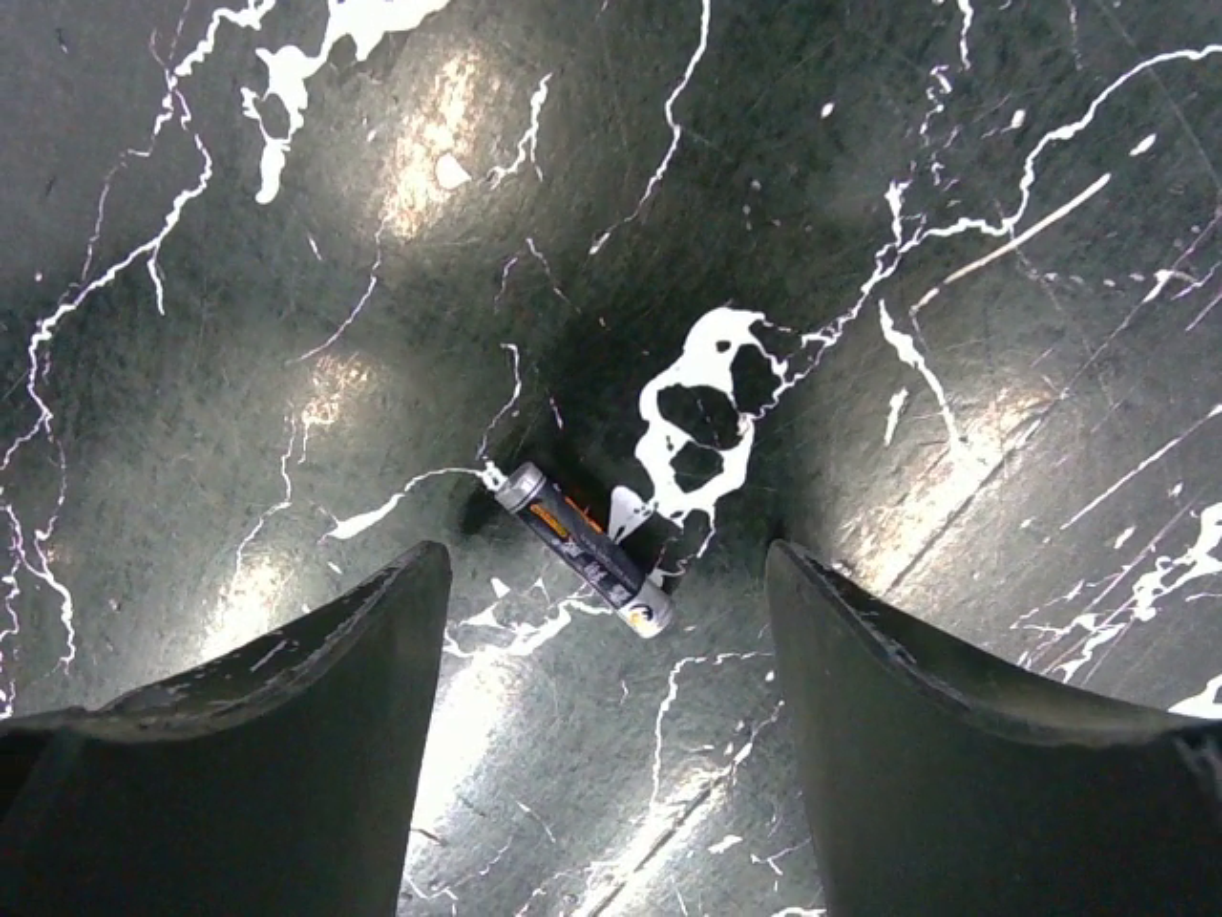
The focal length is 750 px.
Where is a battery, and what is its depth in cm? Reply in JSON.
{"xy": [527, 495], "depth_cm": 14.5}
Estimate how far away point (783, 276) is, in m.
0.131
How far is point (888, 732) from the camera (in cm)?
8.5
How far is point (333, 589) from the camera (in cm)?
16.5
